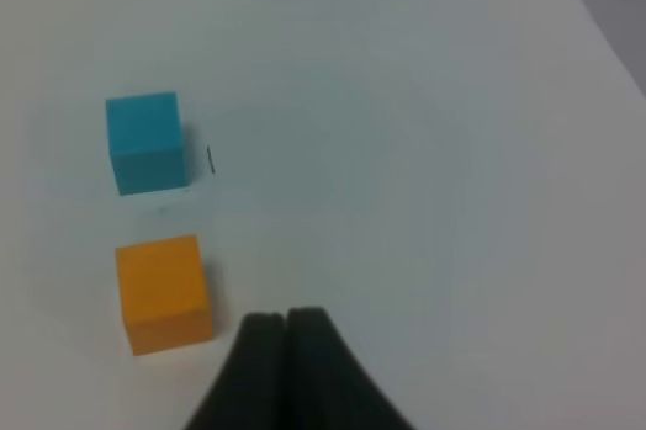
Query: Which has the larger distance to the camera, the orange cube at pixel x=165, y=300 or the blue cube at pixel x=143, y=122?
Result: That's the blue cube.
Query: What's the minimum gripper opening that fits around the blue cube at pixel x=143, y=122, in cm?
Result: Probably around 4.0 cm.
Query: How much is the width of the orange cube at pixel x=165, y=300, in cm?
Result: Roughly 4.0 cm.
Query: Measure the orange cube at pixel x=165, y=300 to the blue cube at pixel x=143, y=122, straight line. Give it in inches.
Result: ~4.3 in
